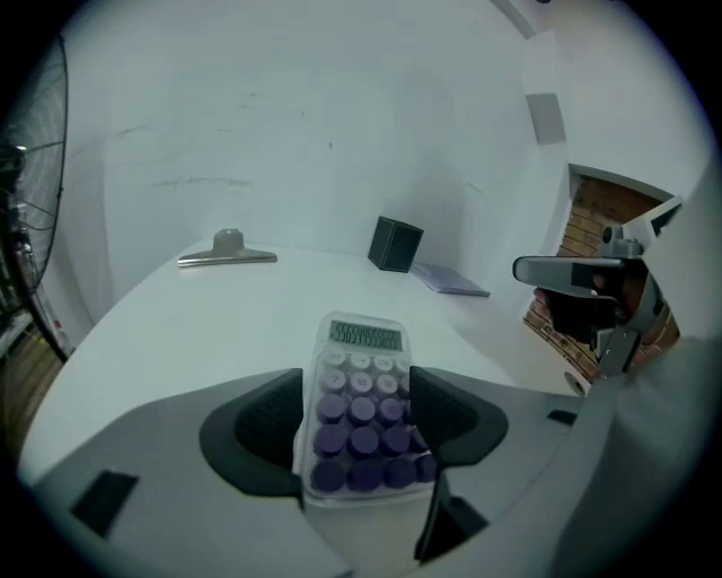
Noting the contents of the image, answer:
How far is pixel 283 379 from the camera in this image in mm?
70

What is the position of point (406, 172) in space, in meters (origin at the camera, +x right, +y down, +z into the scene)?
(0.121, -0.315, 0.402)

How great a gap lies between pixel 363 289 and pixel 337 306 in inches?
3.18

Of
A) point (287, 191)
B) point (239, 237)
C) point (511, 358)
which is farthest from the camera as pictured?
point (287, 191)

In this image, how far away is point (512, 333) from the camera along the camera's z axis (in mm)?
320

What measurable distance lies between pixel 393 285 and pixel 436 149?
41.7cm

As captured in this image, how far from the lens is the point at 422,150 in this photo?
38.1cm

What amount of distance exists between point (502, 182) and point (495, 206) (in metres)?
0.103

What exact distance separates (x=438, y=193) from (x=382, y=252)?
27.6 cm

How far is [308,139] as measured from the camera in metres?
0.304

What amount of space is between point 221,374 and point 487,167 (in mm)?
842

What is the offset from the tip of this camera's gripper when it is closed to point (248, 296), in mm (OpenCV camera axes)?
(-172, -42, 110)

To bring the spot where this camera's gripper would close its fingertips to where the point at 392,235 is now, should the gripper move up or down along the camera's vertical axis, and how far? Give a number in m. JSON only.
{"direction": "up", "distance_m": 0.177}

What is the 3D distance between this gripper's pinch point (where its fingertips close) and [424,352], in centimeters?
13.1

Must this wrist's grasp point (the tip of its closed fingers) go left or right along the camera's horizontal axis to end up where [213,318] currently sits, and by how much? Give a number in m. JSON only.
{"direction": "left", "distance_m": 0.189}

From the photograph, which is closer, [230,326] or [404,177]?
[230,326]

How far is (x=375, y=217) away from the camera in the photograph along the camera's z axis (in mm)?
442

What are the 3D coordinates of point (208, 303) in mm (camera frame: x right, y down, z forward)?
(-208, 20, 184)

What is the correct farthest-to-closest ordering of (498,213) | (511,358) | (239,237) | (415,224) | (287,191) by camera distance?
(498,213)
(415,224)
(287,191)
(239,237)
(511,358)

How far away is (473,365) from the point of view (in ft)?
0.687

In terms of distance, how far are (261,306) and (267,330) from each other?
0.047m

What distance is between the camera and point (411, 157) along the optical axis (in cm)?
38.4

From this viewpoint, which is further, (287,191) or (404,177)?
(404,177)

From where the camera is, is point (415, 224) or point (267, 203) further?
point (415, 224)

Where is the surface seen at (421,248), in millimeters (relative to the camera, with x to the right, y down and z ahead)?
(196, -131, 540)

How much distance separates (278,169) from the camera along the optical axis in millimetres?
319

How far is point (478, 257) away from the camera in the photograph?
64.5 centimetres
